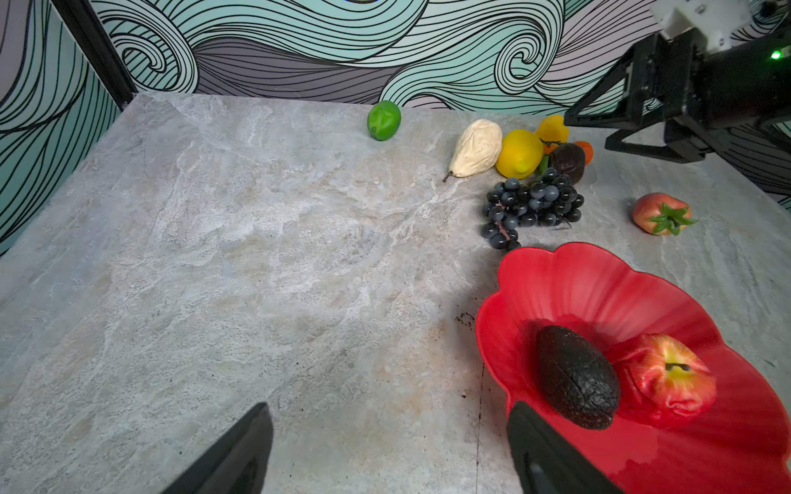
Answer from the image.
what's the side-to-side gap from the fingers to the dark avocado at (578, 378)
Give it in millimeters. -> 151 mm right
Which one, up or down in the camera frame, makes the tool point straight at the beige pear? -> up
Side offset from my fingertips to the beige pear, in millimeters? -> 134 mm right
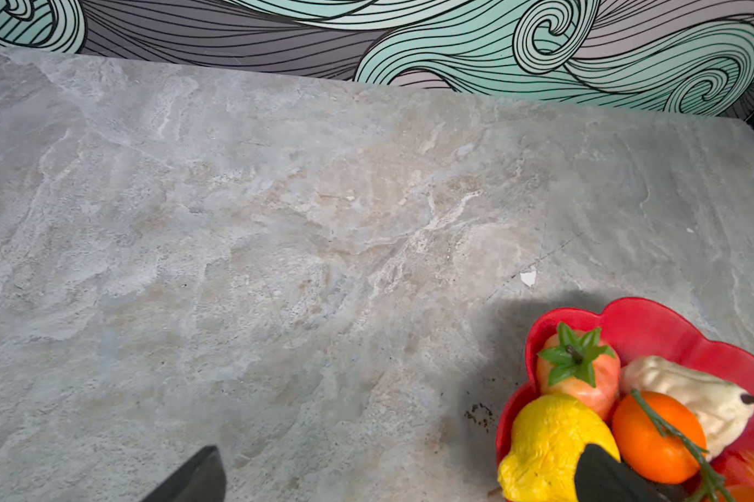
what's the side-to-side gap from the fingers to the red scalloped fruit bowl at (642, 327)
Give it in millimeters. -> 195 mm right
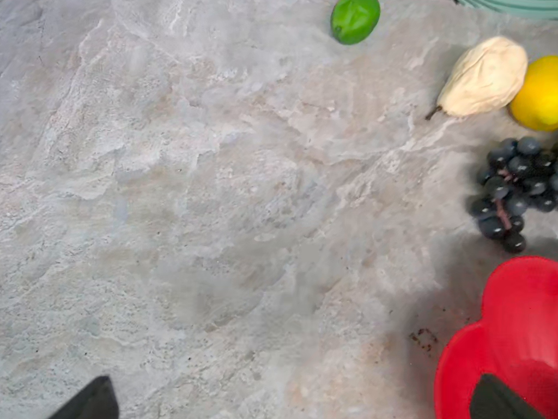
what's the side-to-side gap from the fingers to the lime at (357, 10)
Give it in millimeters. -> 72 mm right
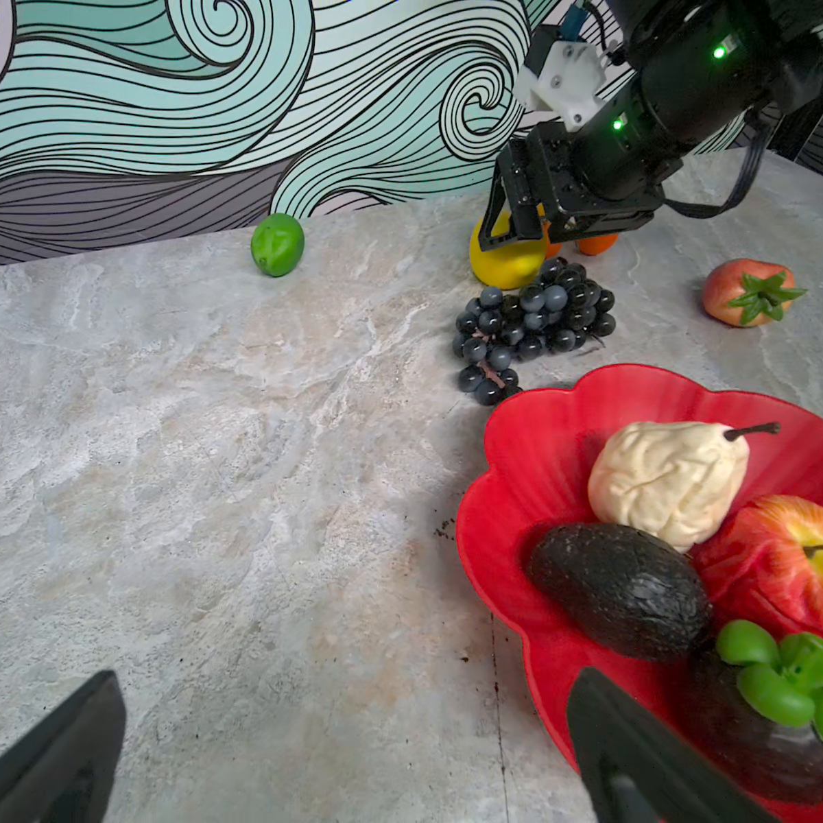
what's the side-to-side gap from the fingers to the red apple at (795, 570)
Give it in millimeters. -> 202 mm right
